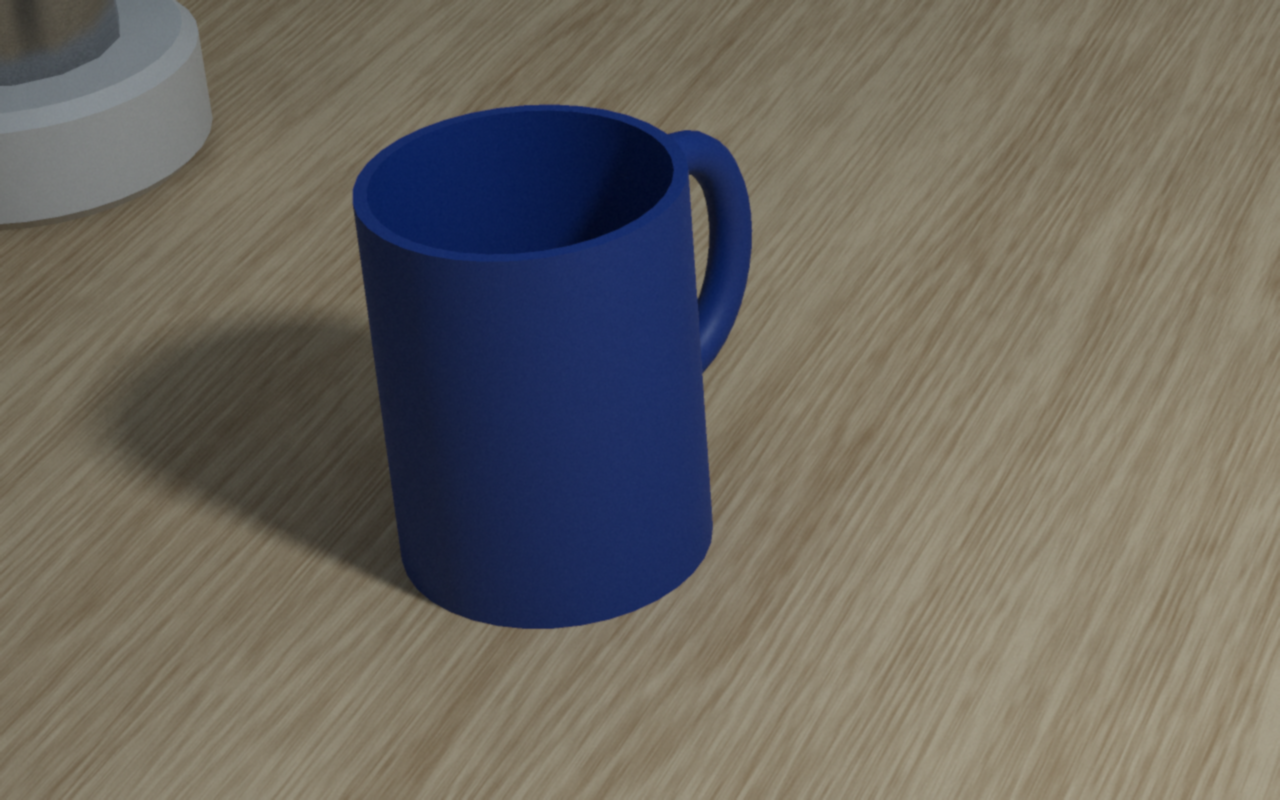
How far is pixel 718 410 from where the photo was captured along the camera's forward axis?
2.281ft

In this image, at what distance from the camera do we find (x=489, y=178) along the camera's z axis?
642mm

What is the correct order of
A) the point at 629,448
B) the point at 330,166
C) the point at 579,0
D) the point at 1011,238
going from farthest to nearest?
the point at 579,0, the point at 330,166, the point at 1011,238, the point at 629,448

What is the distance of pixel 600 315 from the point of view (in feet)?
1.932

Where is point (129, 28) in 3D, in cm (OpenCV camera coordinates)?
(-14.4, -10.5, 82.4)

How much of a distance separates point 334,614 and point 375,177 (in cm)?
9.6

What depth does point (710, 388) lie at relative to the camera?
2.310ft

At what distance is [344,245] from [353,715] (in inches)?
8.09

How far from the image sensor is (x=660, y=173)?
0.622m

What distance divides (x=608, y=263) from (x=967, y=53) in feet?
0.973

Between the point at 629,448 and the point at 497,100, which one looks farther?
the point at 497,100

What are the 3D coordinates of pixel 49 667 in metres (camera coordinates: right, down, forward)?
(-0.127, 0.057, 0.626)

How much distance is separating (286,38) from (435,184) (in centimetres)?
27.5

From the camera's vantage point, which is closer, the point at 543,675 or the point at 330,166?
the point at 543,675

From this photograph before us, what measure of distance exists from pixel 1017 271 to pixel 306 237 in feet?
0.625

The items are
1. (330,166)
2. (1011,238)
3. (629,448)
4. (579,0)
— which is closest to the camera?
(629,448)

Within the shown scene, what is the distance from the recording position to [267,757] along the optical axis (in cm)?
59.4

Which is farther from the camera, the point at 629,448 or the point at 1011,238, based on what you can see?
the point at 1011,238

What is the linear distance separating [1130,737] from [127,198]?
0.351m

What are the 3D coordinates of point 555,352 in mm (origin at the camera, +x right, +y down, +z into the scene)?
(-17, -10, 590)

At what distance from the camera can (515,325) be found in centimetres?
58.6

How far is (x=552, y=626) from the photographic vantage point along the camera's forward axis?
62.5cm

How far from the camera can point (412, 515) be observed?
0.628 metres
